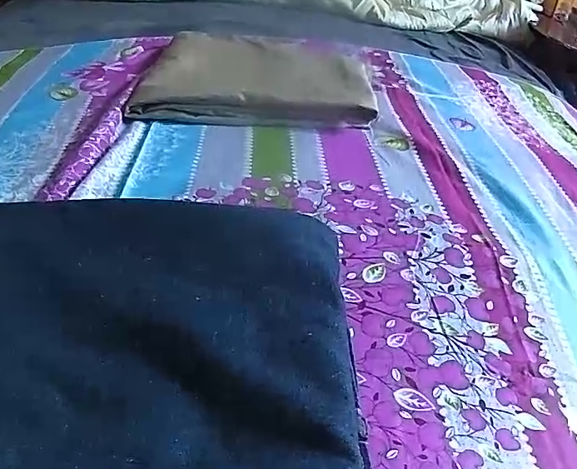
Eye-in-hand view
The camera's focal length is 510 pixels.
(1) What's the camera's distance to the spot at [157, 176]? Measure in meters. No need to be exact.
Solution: about 0.48 m
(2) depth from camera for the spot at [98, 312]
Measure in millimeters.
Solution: about 286 mm
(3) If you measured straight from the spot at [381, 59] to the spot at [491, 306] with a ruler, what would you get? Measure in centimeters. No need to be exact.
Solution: about 66 cm
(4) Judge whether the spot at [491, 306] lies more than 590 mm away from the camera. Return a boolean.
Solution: false
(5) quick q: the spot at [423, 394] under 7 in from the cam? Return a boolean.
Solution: false
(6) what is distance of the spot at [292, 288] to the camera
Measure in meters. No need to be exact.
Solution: about 0.30 m
